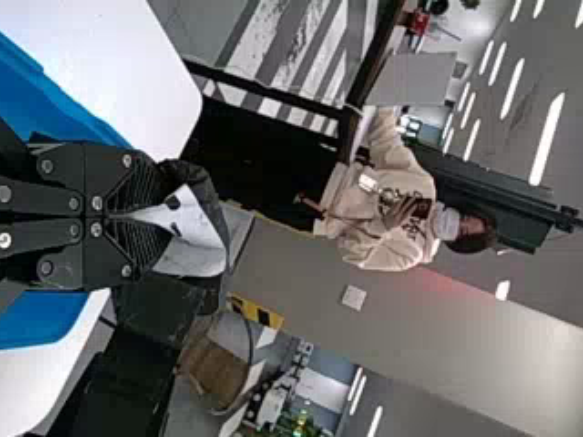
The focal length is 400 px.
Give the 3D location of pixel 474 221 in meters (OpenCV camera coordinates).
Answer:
(0.779, 0.012, 1.655)

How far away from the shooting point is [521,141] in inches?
198.78

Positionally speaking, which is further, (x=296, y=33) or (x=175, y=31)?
(x=296, y=33)

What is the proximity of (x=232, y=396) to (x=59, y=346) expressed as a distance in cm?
184.5

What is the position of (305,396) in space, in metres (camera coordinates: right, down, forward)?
(0.272, 3.484, 7.702)

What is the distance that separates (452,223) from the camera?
1.61 m

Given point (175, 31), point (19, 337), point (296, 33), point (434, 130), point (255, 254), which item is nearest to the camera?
point (19, 337)

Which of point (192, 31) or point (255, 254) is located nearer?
point (192, 31)

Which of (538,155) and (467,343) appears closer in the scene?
(467,343)

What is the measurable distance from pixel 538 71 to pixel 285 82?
4212 mm

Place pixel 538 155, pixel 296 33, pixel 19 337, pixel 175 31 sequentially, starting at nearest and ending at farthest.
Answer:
pixel 19 337 → pixel 175 31 → pixel 296 33 → pixel 538 155

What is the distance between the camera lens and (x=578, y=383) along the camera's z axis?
211.4 centimetres

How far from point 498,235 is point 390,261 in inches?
21.27

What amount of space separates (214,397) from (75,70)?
2.14 m

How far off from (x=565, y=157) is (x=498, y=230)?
2850 millimetres

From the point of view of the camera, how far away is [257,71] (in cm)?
278.9

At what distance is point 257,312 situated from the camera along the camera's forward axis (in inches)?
98.74

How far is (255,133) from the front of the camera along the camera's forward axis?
1.79 meters

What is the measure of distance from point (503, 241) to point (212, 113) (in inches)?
57.73

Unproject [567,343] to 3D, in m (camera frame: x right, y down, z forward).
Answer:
(1.548, 0.701, 2.160)

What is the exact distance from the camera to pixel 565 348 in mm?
2157

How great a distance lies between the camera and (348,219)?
1.64 metres

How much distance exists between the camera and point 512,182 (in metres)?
1.79
